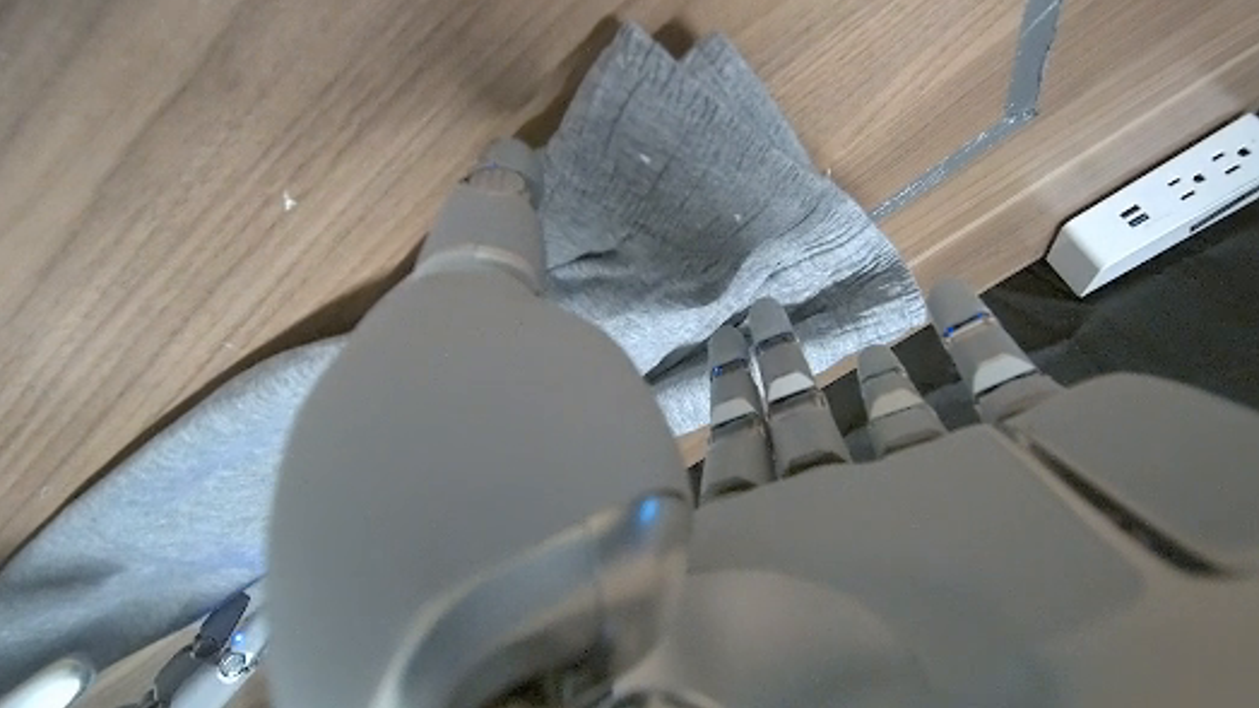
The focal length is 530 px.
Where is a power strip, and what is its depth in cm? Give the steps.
Position in the image: (1180, 198)
Edges: (1151, 169), (1191, 235)
Size in the image = √((1191 − 1151)² + (235 − 169)²) = 77 px
Actual size ≈ 5.7 cm
Distance = focal length × actual size ÷ size in the image = 530 × 5.7 ÷ 77 = 39.2 cm
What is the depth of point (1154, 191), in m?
0.407
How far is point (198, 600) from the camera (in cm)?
28.6
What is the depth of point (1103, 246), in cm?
41.9
